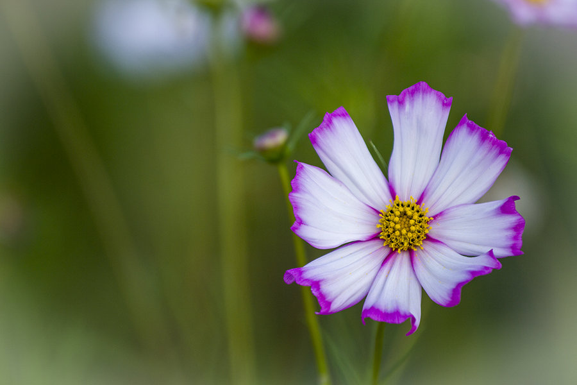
What's the distance between the unopened bud near x=272, y=144 and the purple edged petal near x=416, y=138 in centimetres? Tell me briefly.
Answer: roughly 4.4 cm
Work out how long the purple edged petal near x=416, y=138 is. I need it in centimetres. Tell me briefly.
Answer: It comes to about 3.2 cm.
Work out how far the unopened bud near x=272, y=144 is from the camera's viewpoint. I need it in centimetres. Tell me briefly.
Answer: 22.2 cm.
Does the width of the flower disc floret exceed 3 cm? Answer yes or no.
Answer: No
How wide is the unopened bud near x=272, y=144 where the fingers would close on it in centimetres? Tell me briefly.
Answer: Roughly 1.0 cm.
